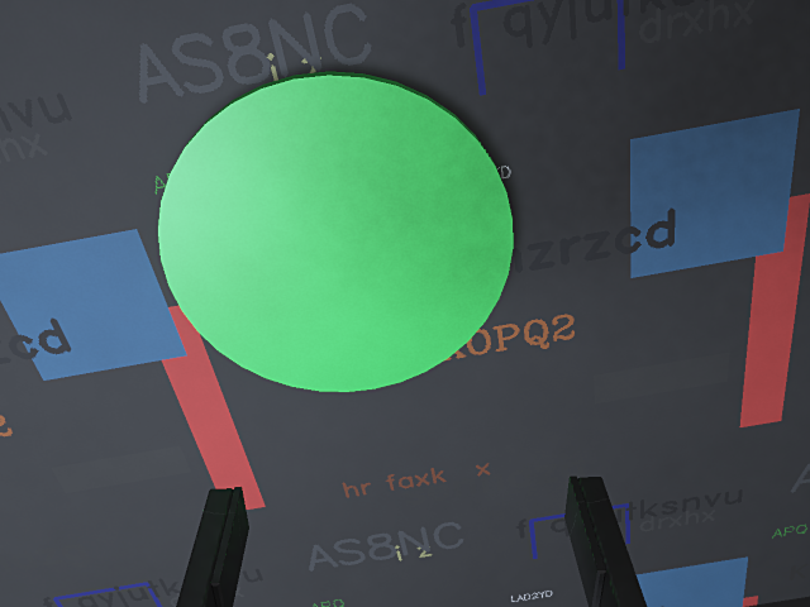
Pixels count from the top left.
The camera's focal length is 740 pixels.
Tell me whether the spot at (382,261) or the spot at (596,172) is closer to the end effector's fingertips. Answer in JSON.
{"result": "spot at (382,261)"}
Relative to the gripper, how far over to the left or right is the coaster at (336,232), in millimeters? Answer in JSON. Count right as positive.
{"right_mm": -18}
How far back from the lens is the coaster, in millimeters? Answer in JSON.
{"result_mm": 213}
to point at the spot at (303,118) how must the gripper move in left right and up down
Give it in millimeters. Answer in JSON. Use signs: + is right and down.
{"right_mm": -25, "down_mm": -58}
